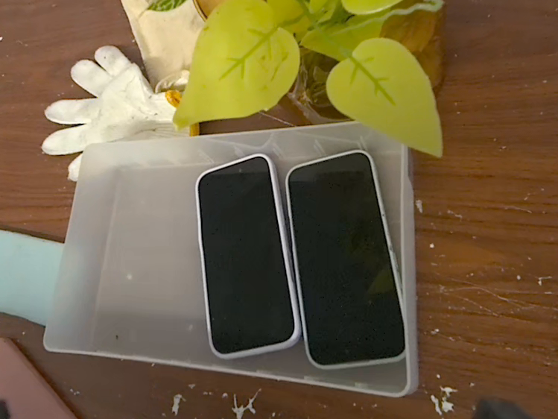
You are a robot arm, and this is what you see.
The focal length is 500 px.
Check whether the distance from the camera to the spot at pixel x=295, y=386 is below 60 centimeters.

yes

Guess how far the spot at pixel x=25, y=212 is from the lens.

53.0 centimeters

What's the depth to the spot at pixel x=530, y=282?

37.1 centimeters

Distance, the spot at pixel x=531, y=86 to the spot at pixel x=404, y=329?

19.6 centimeters

How much extra depth does the spot at pixel x=0, y=215 have over the spot at pixel x=404, y=329?

16.8 centimeters

Depth ordering question: the spot at pixel x=80, y=163 in front of the spot at pixel x=531, y=86 relative to the camera?

no

